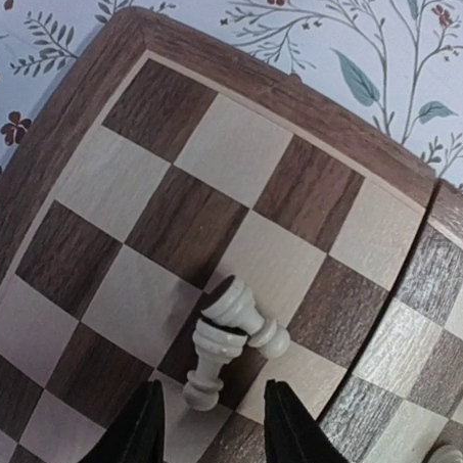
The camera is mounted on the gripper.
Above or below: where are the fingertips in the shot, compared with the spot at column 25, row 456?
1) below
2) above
2)
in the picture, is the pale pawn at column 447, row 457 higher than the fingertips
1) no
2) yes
1)
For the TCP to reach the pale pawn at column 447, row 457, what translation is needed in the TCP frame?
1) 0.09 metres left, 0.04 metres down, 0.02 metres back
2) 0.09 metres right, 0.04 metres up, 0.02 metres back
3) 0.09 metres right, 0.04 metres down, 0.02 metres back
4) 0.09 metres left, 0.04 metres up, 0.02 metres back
3)
